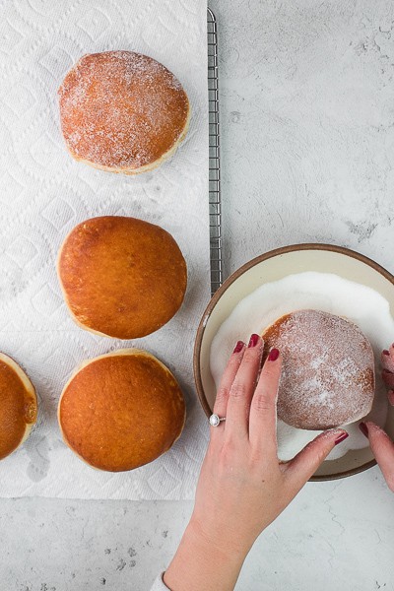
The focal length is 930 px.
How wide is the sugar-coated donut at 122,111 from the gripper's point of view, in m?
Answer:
Looks like 0.092 m.
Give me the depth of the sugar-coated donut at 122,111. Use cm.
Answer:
I'd estimate 63.6 cm.
